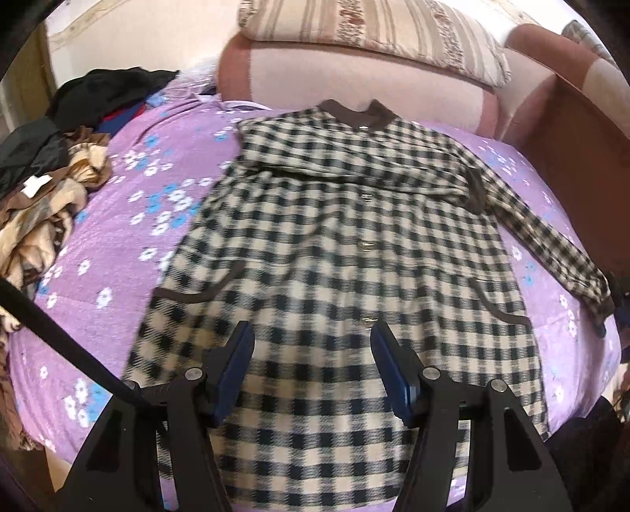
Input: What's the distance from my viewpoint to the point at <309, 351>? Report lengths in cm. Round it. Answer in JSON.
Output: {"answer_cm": 19}
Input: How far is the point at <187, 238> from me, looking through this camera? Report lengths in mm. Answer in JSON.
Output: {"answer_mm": 246}
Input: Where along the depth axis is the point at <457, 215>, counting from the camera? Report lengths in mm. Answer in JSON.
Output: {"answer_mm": 314}
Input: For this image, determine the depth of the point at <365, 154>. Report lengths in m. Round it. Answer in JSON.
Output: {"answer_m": 0.31}
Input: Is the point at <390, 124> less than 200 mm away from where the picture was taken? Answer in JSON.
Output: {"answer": false}
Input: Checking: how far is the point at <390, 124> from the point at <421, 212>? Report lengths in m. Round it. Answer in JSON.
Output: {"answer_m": 0.24}
